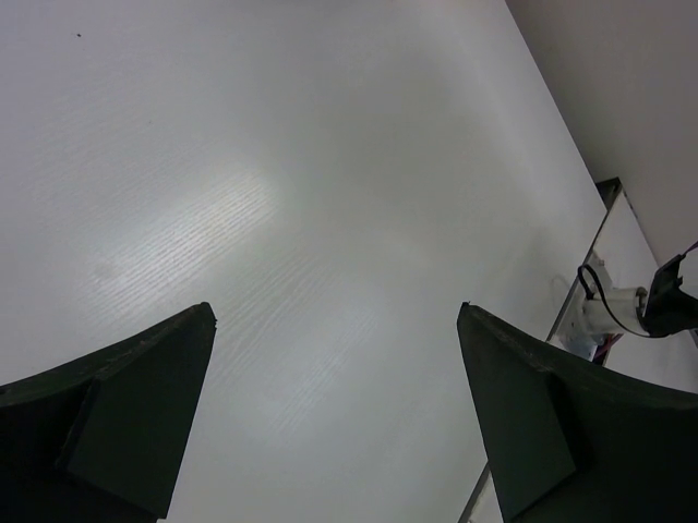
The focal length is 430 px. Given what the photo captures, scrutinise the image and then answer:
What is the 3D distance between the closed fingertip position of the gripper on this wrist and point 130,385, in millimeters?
70

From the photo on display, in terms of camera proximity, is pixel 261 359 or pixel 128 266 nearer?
pixel 128 266

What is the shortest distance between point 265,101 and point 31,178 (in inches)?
7.54

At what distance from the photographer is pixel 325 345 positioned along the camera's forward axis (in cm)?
37.7

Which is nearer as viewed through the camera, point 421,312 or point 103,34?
point 103,34

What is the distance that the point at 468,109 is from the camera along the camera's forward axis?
0.57 metres

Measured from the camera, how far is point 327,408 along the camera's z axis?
1.204 feet

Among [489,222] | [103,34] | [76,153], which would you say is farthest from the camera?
[489,222]

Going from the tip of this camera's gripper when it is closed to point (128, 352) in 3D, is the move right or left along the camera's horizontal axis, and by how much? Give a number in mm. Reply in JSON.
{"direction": "left", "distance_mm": 46}

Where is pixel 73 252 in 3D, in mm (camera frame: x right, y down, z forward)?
(-182, -6, 275)

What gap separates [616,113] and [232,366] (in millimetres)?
773

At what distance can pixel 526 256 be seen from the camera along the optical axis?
59.4 centimetres

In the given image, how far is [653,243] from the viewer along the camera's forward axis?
2.749 ft

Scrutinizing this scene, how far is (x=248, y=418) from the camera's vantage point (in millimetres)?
325

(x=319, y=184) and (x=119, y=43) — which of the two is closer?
(x=119, y=43)

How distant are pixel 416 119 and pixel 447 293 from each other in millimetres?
207

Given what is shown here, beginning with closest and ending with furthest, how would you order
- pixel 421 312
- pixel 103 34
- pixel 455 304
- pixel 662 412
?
pixel 662 412 → pixel 103 34 → pixel 421 312 → pixel 455 304

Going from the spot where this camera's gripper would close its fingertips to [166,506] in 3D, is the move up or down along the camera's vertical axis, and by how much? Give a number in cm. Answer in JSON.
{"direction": "down", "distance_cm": 4.7}

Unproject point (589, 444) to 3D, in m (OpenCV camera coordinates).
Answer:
(0.038, 0.029, 0.067)

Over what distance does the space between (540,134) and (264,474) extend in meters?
0.63

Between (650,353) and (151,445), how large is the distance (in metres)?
0.91

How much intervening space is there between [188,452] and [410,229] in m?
0.30

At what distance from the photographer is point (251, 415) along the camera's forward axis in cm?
32.7

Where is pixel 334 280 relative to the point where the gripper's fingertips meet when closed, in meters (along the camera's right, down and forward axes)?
(-0.011, -0.001, 0.244)

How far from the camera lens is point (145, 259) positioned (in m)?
0.30

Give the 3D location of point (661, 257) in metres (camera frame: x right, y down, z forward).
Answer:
(0.616, -0.009, 0.845)

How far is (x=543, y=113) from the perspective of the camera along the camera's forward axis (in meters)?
0.70
